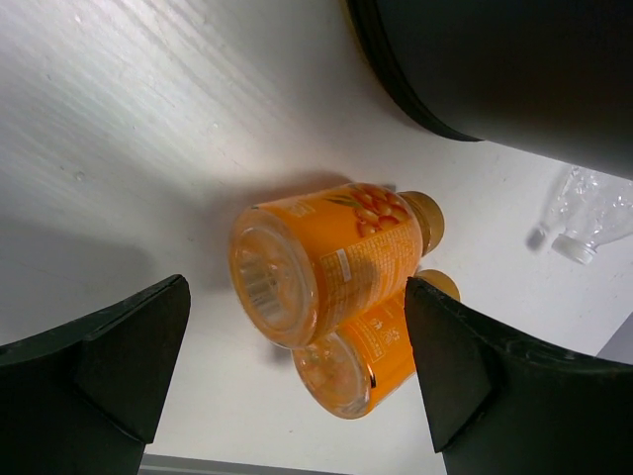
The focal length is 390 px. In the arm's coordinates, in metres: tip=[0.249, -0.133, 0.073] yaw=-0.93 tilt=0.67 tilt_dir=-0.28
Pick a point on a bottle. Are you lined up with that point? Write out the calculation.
Bottle: at (315, 257)
Going straight down, the gripper lands at: (295, 285)
Error right in the image ≈ 0.006 m
Error up in the image ≈ 0.013 m
Image right, in the arm's axes = (cos(yaw), sin(yaw)) = (cos(-0.93), sin(-0.93)) = (0.598, -0.802)
Image up, in the arm's axes = (-sin(yaw), cos(yaw)) = (0.802, 0.598)
Move = error right × image right + error up × image up = 0.006 × (0.598, -0.802) + 0.013 × (0.802, 0.598) = (0.014, 0.003) m
Goal = tip + move = (0.249, -0.133) + (0.014, 0.003) = (0.263, -0.130) m
Length of the move = √(0.014² + 0.003²) = 0.014 m
Lined up (within 0.02 m)? 0.014 < 0.02, so yes
